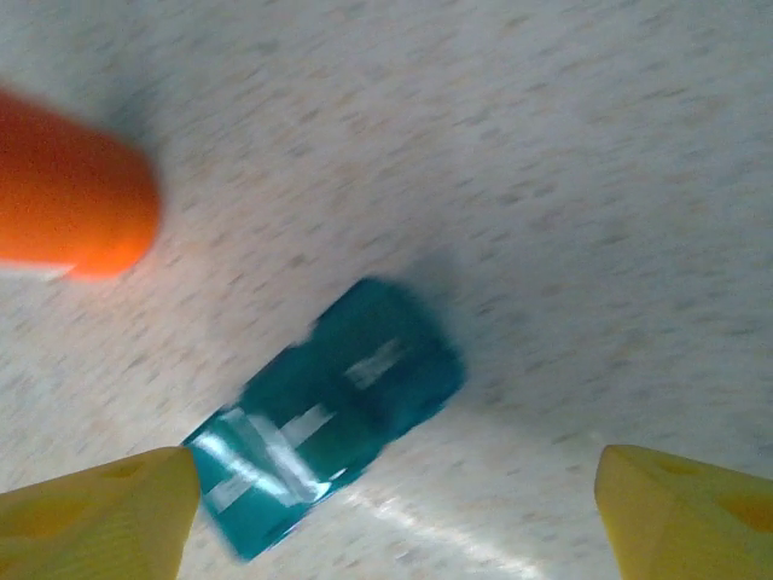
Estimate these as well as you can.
**is the containers at pixel (327, 412) more right than the gripper fingers
Yes or no?**
no

**Find the gripper displacement, left-right and up-down in the camera view, that aligns it with the orange bottle at pixel (68, 193). Tell me briefly.**
About 9.1 cm to the left and 4.0 cm up.

